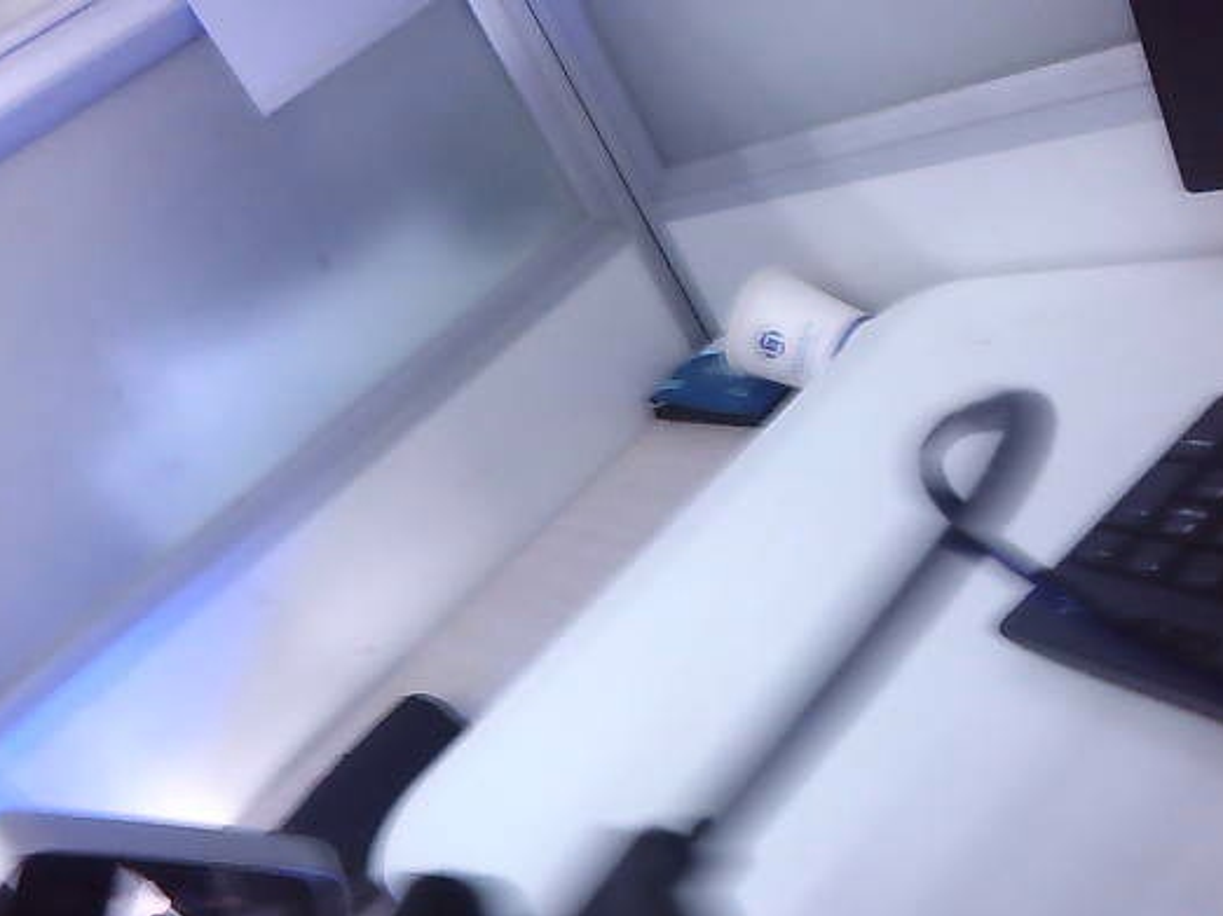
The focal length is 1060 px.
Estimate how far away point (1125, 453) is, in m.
0.44
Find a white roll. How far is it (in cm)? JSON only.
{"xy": [790, 326], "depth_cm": 69.1}
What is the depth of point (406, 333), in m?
0.75
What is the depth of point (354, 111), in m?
0.70
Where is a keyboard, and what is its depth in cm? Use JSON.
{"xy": [1196, 584], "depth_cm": 34.2}
